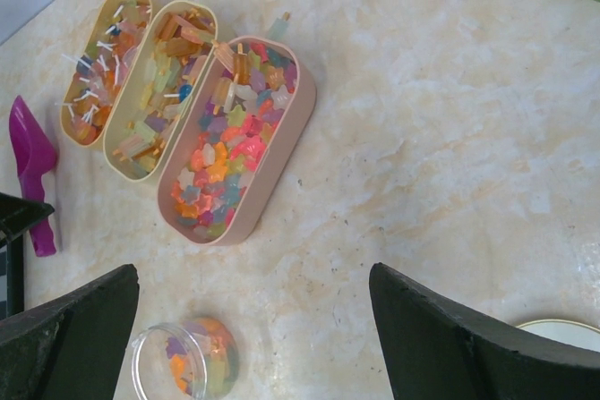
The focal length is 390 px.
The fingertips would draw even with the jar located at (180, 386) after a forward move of 32 mm.
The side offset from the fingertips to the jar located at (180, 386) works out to 74 mm left.
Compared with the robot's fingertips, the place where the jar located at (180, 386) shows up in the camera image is lower.
